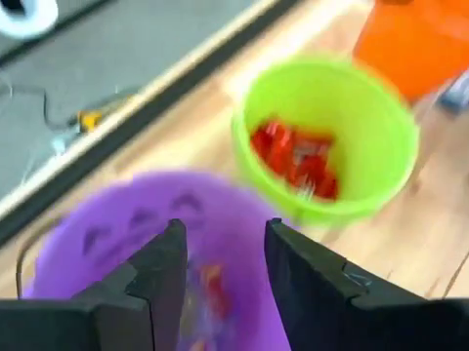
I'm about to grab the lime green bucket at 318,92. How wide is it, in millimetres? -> 144 millimetres
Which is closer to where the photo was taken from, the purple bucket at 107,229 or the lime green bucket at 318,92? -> the purple bucket
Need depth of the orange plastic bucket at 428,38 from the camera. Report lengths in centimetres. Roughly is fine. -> 31 centimetres
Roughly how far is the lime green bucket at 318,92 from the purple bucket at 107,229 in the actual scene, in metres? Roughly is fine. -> 0.24 metres
